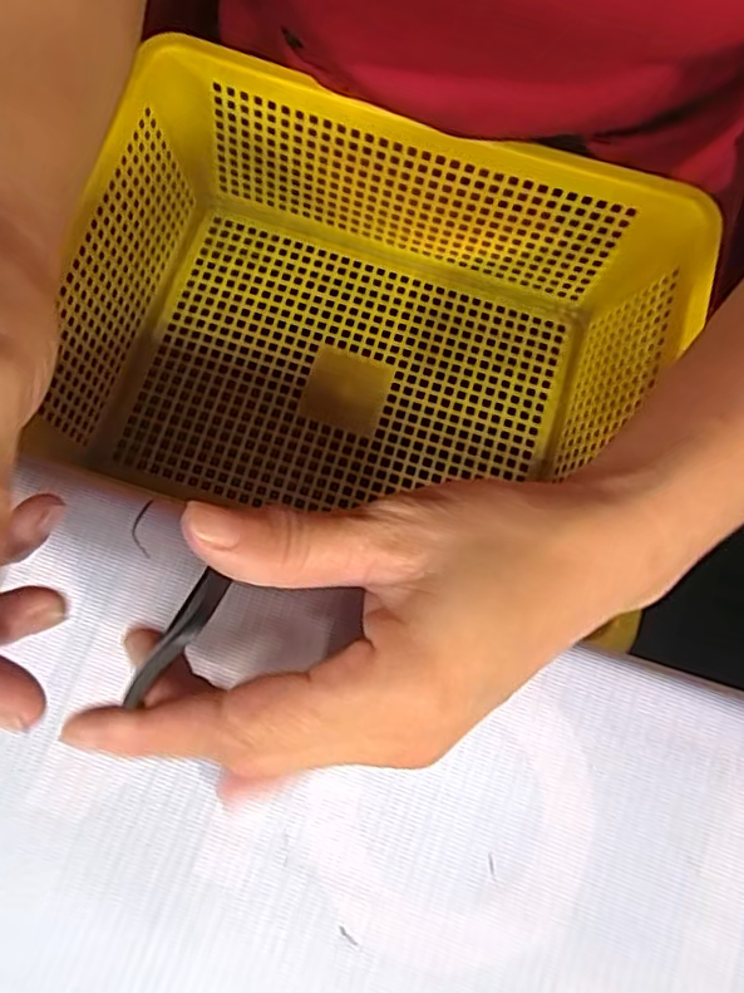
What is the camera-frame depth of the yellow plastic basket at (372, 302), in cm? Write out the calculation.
Opposite edges: (98, 161), (695, 338)
Actual span across the line of sight: about 33.2 cm
Apparent span = sqrt((695 - 98)^2 + (338 - 161)^2) = 623 px
Focal length: about 730 px
Depth = focal length * actual span / apparent span = 730 * 33.2 / 623 = 38.9 cm
